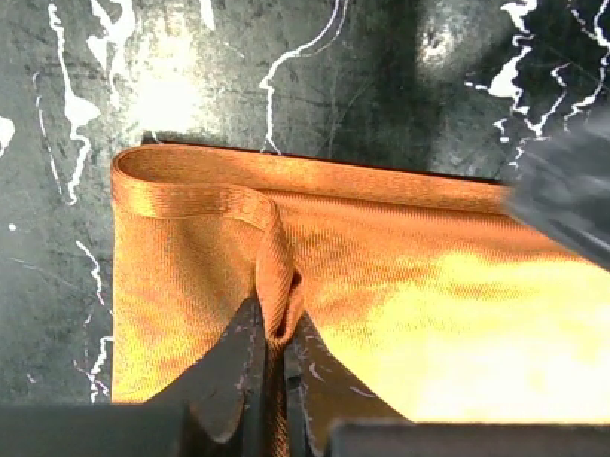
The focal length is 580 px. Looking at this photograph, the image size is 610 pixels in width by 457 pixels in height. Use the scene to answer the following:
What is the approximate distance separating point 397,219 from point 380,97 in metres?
0.028

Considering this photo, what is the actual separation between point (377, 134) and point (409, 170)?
0.012 m

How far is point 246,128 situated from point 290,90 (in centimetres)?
1.4

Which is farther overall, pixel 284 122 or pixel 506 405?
pixel 506 405

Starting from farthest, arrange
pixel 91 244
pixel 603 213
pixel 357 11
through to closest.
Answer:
1. pixel 91 244
2. pixel 357 11
3. pixel 603 213

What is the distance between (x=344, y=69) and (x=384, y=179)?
2.7 cm

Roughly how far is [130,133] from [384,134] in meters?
0.060

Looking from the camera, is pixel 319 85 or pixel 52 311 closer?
pixel 319 85

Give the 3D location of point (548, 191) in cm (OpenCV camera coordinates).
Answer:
(3.6, -0.6, 8.7)

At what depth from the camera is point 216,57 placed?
130 millimetres

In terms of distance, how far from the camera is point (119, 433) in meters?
0.039

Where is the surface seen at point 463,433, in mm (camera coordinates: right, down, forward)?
(10, 13, 36)

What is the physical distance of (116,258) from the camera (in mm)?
150

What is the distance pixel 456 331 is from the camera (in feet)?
0.481

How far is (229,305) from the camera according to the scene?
5.79 inches

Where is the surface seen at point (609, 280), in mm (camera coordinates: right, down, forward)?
(71, 12, 137)

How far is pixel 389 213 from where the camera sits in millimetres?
136

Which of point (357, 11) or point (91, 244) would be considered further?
point (91, 244)

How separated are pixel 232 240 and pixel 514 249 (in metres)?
0.066

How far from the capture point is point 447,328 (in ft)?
0.480

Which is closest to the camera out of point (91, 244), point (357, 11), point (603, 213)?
point (603, 213)

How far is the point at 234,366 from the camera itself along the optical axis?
0.100 m

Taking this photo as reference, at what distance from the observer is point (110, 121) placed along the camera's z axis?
0.450 ft
